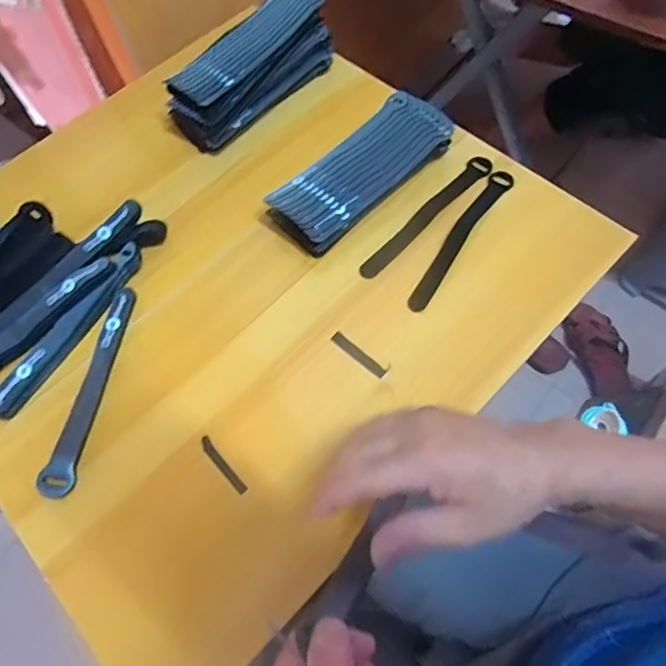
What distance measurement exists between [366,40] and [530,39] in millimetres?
325

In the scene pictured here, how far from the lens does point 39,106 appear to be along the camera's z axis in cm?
78.2

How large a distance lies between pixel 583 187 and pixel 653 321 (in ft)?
1.018

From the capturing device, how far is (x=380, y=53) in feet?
3.631

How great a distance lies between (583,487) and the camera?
31.1 cm

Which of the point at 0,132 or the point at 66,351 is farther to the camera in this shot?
the point at 0,132

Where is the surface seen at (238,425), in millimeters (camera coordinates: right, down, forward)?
(-89, 87, 487)

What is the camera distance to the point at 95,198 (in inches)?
35.05

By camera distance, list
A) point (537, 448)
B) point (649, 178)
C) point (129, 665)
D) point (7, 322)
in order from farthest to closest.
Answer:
point (649, 178) → point (7, 322) → point (129, 665) → point (537, 448)

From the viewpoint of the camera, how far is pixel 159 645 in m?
0.389

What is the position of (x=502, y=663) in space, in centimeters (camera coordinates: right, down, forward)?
(13.1, 25.7, 40.4)

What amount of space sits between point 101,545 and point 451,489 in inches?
11.77

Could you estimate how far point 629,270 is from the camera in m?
1.021

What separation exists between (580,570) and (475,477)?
0.215 metres

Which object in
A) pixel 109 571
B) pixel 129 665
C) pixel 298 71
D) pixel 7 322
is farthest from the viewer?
pixel 298 71

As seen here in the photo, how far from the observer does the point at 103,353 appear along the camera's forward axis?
0.484m

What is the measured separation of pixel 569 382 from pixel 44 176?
97.5cm

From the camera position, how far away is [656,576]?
1.414 ft

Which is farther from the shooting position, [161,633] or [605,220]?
[605,220]

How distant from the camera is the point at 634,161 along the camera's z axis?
0.866 meters

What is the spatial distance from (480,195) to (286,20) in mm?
299

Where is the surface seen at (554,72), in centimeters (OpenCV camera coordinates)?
(42.9, -50.4, 100.7)

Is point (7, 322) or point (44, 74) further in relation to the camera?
point (44, 74)
